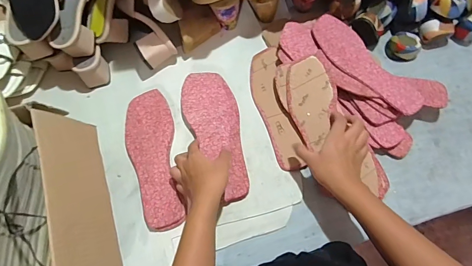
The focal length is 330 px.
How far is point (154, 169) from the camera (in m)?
0.579
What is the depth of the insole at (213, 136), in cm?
59.6
